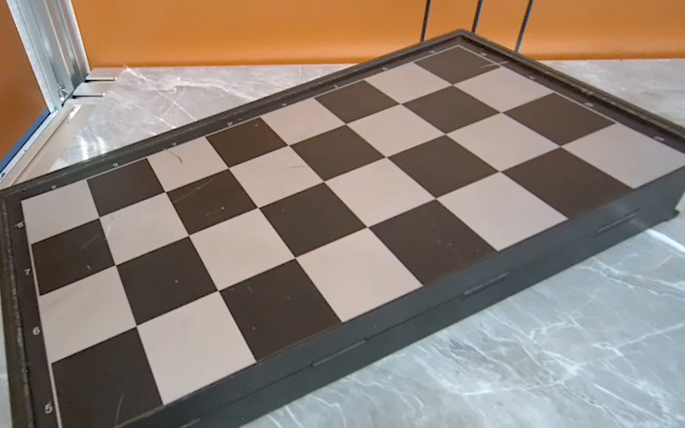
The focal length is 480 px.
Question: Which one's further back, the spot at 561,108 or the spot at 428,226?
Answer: The spot at 561,108 lies farther out.

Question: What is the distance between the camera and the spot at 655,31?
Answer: It's roughly 17.9 inches from the lens.

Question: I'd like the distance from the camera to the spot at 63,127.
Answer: 14.5 inches, roughly.

